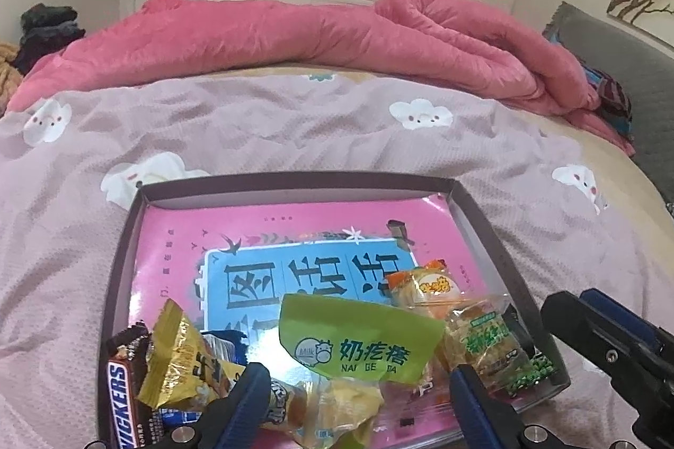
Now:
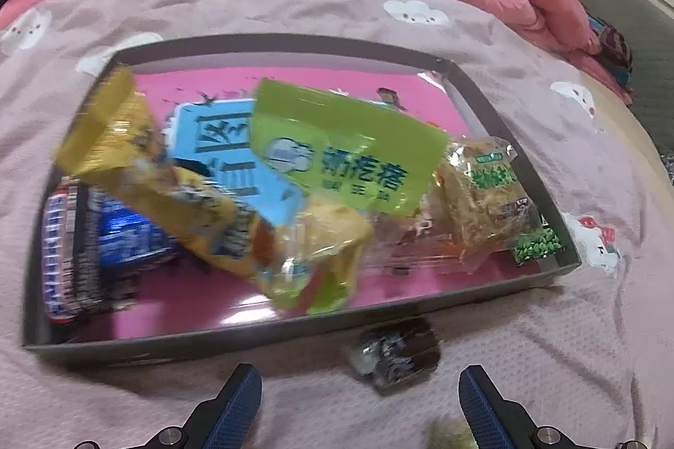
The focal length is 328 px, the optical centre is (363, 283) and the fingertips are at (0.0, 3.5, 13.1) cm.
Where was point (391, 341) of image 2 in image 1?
out of view
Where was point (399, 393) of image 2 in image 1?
out of view
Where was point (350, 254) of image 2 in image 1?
[365, 424]
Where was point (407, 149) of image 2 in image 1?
[410, 335]
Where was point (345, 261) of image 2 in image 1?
[361, 429]
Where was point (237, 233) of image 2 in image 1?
[277, 410]
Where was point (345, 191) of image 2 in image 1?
[360, 370]
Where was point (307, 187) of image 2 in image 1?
[329, 374]
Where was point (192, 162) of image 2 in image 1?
[229, 333]
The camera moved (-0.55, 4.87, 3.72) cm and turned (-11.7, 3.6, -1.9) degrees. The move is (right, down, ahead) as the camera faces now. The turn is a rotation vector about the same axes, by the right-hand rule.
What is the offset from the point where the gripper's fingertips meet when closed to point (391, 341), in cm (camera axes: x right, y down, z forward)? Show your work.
Same point in image 1: out of view, so can't triangulate
Depth by eye: about 13.9 cm
Right of the camera = (x - centre x) * depth / focal length = (391 - 363) * 13.9 / 328 = 1.2 cm
Down from the camera = (y - centre y) * depth / focal length = (341 - 283) * 13.9 / 328 = 2.5 cm
Offset = (right, down, depth) - fingertips = (1.2, 2.5, 13.9) - (0.0, 3.5, 13.1) = (1.2, -1.0, 0.8) cm
Is that point where the fingertips would close? maybe
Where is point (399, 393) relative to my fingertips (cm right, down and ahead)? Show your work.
Same point in image 1: out of view, so can't triangulate
Depth by eye: about 14.6 cm
Right of the camera: about 1.7 cm
Down from the camera: about 5.1 cm
Offset = (right, down, depth) - fingertips = (1.7, 5.1, 14.6) - (0.0, 3.5, 13.1) = (1.7, 1.6, 1.5) cm
Is that point where the fingertips would close? no
